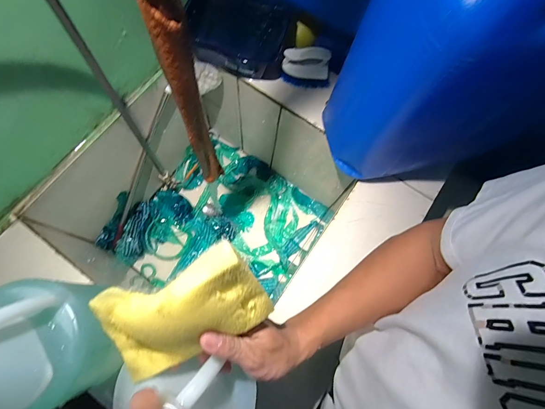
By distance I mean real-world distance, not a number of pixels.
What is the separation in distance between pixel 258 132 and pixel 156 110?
425 mm

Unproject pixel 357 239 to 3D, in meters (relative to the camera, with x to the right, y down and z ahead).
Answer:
(0.159, 0.066, 0.583)

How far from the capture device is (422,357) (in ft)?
0.850

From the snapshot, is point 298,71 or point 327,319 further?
point 298,71

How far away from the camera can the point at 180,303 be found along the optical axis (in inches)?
8.65

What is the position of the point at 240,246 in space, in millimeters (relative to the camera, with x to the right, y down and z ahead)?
(-98, 125, 915)

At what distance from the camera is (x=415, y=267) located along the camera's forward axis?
14.15 inches

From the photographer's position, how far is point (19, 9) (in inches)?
14.86

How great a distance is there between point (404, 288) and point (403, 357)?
9.3 cm

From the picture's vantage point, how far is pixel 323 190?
0.972m

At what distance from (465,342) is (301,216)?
0.750m

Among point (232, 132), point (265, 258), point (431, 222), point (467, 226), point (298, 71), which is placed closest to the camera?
point (467, 226)

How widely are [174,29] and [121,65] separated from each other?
0.371 meters

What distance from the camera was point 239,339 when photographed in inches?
10.68

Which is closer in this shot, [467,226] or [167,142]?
[467,226]

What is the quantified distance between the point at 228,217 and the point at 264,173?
185mm

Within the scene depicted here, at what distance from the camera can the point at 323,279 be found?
1.842 ft

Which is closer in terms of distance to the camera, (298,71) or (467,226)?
(467,226)

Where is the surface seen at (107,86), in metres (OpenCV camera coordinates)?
(-0.249, -0.177, 0.452)

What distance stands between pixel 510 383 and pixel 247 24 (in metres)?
0.671

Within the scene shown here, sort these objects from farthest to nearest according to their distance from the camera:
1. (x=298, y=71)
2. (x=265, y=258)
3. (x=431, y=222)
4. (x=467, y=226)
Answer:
(x=265, y=258), (x=298, y=71), (x=431, y=222), (x=467, y=226)

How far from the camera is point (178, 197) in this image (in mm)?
925

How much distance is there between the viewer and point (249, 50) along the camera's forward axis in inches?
23.69
